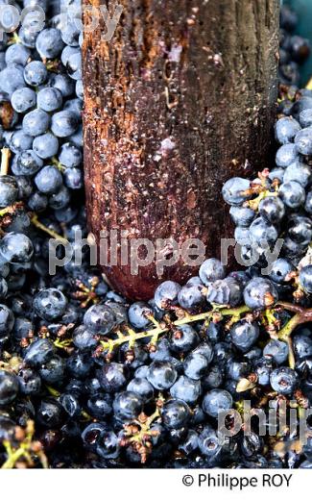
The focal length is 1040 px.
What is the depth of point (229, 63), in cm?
43.4
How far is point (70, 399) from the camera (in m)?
0.452
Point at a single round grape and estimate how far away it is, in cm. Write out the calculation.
Pixel: (260, 293)
Opposite edges: (244, 296), (276, 290)
Apparent size = sqrt((276 - 244)^2 + (296 - 290)^2) = 33 px
Actual size ≈ 1.4 cm
Depth = focal length * actual size / apparent size = 1040 * 1.4 / 33 = 44.1 cm
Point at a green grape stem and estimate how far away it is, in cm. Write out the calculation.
Pixel: (169, 327)
Opposite edges: (102, 346), (248, 308)
Apparent size = sqrt((248 - 102)^2 + (346 - 308)^2) = 151 px
Actual size ≈ 6.5 cm
Depth = focal length * actual size / apparent size = 1040 * 6.5 / 151 = 44.8 cm
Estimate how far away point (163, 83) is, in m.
0.432
